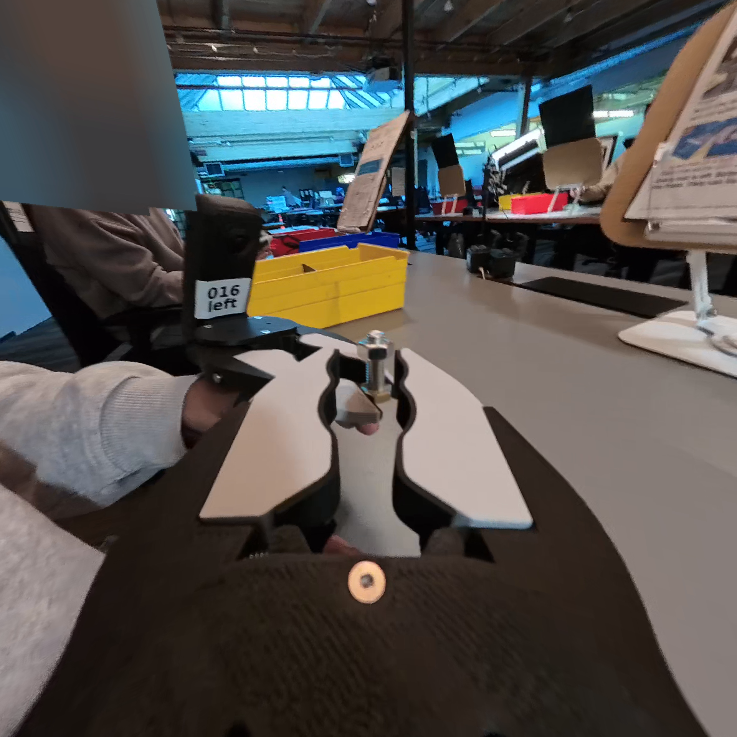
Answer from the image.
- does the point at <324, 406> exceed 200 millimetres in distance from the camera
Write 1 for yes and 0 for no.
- 0
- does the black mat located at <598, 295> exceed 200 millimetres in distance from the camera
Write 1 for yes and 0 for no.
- 1
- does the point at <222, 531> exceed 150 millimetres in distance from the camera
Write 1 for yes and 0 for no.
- 0
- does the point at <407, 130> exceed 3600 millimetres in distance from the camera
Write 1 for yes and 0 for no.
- 0
